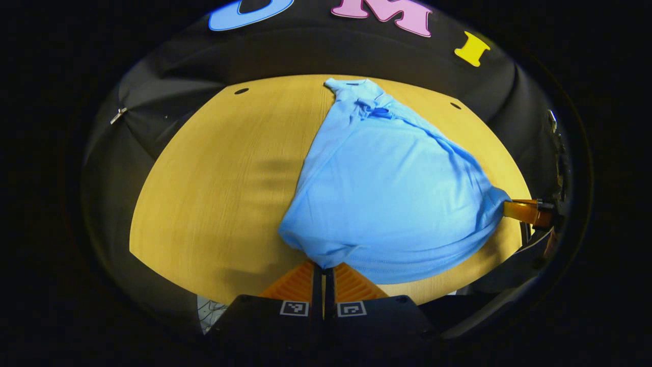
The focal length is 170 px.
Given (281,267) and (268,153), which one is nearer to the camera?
(281,267)

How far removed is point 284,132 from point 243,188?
0.453ft

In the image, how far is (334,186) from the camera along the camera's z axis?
0.676 ft

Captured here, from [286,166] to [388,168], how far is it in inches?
5.86

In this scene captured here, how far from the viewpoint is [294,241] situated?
16.6 centimetres

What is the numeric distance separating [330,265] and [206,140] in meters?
0.362

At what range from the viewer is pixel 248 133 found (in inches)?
10.98

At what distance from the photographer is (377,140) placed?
0.823ft

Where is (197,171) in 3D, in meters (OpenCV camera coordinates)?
(-0.233, -0.034, 0.230)

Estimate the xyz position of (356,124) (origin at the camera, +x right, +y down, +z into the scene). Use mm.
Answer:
(57, -129, 270)

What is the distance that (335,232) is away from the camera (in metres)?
0.174

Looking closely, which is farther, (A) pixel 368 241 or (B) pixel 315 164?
(B) pixel 315 164

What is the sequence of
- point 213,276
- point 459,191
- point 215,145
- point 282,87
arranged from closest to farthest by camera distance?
point 213,276 < point 459,191 < point 215,145 < point 282,87

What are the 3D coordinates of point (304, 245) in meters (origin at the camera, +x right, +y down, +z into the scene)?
(-0.021, 0.067, 0.153)

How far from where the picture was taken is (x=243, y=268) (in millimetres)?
150

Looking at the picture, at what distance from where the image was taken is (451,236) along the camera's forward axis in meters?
0.162

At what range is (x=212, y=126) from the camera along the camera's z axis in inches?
12.16

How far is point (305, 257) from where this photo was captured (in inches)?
6.38

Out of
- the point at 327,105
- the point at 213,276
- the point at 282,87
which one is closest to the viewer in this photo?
the point at 213,276

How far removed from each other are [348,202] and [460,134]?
0.415 metres

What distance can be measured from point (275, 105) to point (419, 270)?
0.459 metres

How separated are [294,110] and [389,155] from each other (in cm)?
23.4

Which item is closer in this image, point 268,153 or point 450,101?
point 268,153
